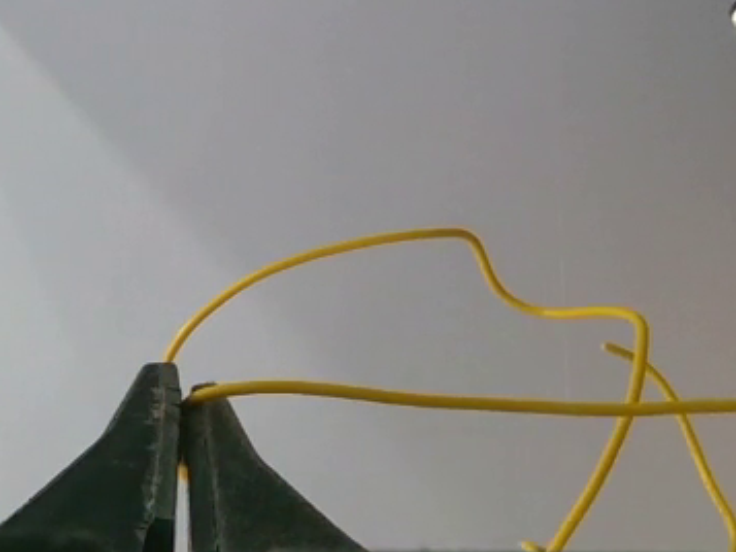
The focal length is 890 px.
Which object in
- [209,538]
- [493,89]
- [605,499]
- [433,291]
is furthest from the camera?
[493,89]

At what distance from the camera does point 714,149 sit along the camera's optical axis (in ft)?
2.631

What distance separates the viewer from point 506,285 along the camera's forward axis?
2.480ft

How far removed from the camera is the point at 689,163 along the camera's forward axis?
0.797 metres

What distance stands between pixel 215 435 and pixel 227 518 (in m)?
0.026

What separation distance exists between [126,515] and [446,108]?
751 mm

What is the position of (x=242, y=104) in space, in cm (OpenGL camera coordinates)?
(-11.6, 15.6, -80.4)

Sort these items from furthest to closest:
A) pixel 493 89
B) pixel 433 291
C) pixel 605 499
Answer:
pixel 493 89, pixel 433 291, pixel 605 499

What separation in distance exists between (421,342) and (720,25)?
0.389 m

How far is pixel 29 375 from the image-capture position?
71.2cm

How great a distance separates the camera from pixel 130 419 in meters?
0.115

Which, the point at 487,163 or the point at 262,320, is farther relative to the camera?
the point at 487,163

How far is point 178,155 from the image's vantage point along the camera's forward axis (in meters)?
0.784

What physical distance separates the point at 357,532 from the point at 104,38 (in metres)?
0.506

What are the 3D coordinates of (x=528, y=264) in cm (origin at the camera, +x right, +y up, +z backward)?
(12.5, 0.9, -76.3)

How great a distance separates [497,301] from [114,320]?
316 mm

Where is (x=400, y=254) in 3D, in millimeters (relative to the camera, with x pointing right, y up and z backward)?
(23, 18, -762)

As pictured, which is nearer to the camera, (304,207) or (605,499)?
(605,499)

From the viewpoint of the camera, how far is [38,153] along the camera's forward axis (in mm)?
779

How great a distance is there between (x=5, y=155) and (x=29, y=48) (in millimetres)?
116

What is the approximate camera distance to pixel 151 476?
9.4 cm

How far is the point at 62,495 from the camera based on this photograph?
87mm

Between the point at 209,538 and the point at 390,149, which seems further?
the point at 390,149
